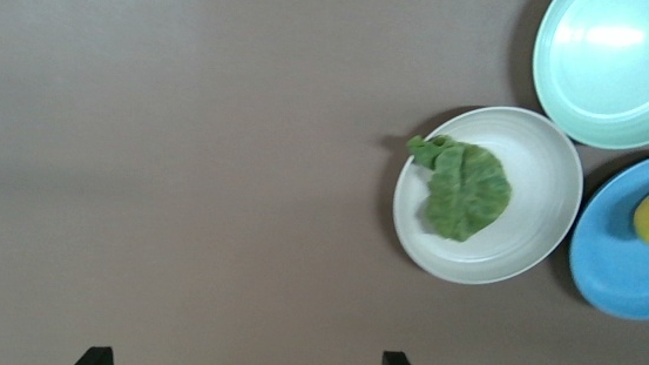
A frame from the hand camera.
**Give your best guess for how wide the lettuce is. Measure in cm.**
8.2 centimeters

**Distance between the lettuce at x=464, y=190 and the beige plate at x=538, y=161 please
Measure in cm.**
8.6 centimeters

